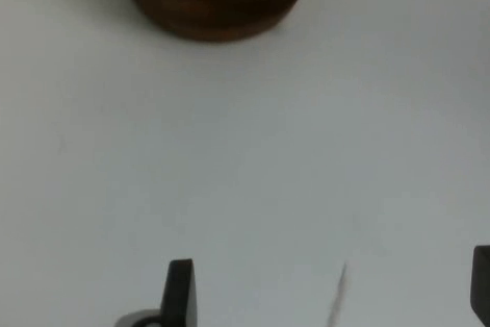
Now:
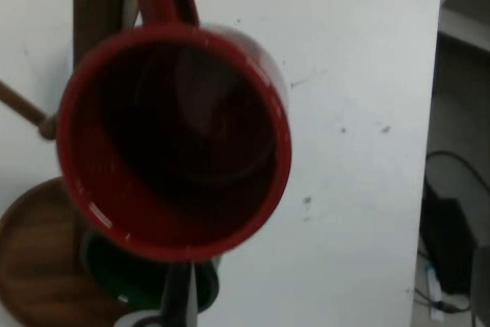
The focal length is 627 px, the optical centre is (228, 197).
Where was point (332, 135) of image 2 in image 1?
out of view
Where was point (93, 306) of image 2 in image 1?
[223, 2]
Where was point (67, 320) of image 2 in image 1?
[200, 14]
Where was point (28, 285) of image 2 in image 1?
out of view
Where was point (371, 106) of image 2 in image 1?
out of view
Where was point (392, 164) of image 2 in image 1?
out of view
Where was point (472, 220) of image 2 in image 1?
out of view
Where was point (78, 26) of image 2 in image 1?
out of view
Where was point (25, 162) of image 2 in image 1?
out of view
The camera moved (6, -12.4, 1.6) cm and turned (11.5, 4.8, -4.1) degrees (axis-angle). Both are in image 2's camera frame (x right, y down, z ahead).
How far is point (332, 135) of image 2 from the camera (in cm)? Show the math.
Same point in image 1: out of view, so can't triangulate
Depth by eye ~ 62.2 cm
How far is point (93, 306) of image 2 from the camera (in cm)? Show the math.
Same point in image 1: (223, 2)
Lens distortion: small
With the camera's turn undone = (223, 2) rotated by (-11.5, -4.8, 4.1) degrees = (181, 131)
Shift in y = 131 - 306 = -175 px
Pixels from centre = 131 - 197 = -66 px
Depth = (focal length * move down - pixels from centre * move ahead) / shift = (627 * (-12.4) - (-66) * 1.6) / (-175) = (-7774.8 - (-105.6)) / (-175) = -7669.2 / (-175) = 43.8 cm
